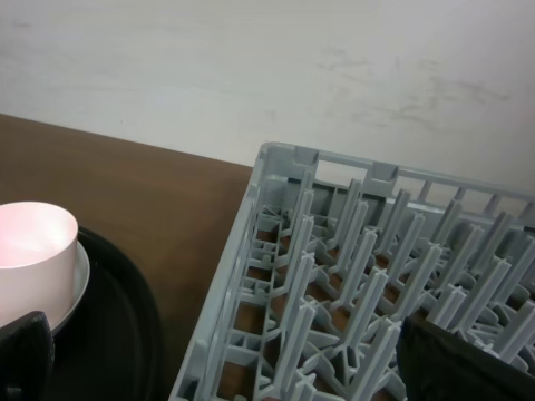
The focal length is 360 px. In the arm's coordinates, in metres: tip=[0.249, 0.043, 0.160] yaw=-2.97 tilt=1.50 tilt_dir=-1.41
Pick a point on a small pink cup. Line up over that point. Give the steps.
Small pink cup: at (17, 240)
Where the gripper would land: below the picture
Error right in the picture ~ -0.149 m
Error up in the picture ~ 0.164 m
Picture right, in the arm's axes = (cos(yaw), sin(yaw)) = (cos(-2.97), sin(-2.97)) = (-0.985, -0.171)
Picture up, in the arm's axes = (-sin(yaw), cos(yaw)) = (0.171, -0.985)
Move = error right * picture right + error up * picture up = -0.149 * (-0.985, -0.171) + 0.164 * (0.171, -0.985) = (0.175, -0.136) m
Goal = tip + move = (0.249, 0.043) + (0.175, -0.136) = (0.424, -0.093) m
Length of the move = sqrt(0.175**2 + (-0.136)**2) = 0.222 m
Lined up to begin with (within 0.02 m)? 0.222 >= 0.02, so no
